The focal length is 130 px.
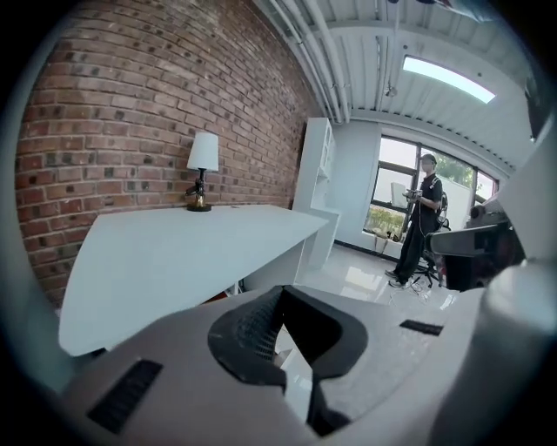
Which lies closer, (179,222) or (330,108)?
(179,222)

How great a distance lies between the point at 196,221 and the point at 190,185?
0.994 ft

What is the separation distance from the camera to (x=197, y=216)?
0.55 meters

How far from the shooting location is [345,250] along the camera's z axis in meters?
2.54

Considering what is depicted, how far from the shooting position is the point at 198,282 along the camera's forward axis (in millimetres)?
201

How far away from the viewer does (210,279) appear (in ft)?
0.72

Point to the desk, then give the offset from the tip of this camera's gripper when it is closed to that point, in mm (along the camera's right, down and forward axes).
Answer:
(174, 253), offset (-259, 23, 151)

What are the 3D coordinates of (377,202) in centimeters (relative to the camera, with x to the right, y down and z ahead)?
(218.0, -41.3, 253.9)

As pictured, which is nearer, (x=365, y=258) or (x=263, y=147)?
(x=263, y=147)

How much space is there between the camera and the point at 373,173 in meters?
2.27

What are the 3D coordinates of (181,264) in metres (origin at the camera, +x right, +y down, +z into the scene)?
(-0.208, 0.092, 0.233)

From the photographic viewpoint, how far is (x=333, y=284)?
1416 mm

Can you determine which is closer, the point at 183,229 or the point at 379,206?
the point at 183,229

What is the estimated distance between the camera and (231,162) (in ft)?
2.75

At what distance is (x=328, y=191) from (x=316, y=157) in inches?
54.20

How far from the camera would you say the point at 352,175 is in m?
2.47

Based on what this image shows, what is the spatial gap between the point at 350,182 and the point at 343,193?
0.28 m

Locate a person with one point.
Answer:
(422, 222)

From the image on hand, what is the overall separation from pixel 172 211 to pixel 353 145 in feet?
10.48
